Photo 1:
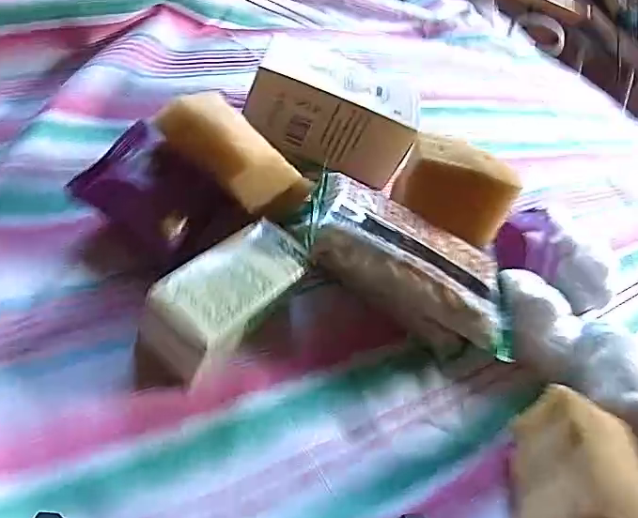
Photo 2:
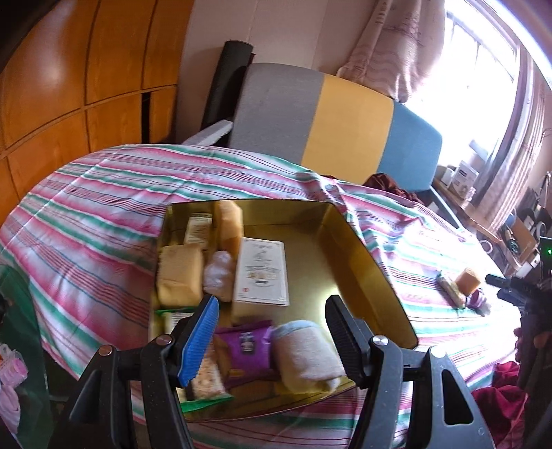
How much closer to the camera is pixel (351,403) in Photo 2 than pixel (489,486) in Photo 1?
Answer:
62 millimeters
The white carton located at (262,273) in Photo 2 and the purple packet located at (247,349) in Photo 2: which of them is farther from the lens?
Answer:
the white carton
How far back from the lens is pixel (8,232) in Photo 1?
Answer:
219 millimeters
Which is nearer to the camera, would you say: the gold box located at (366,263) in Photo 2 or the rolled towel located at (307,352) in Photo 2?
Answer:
the rolled towel
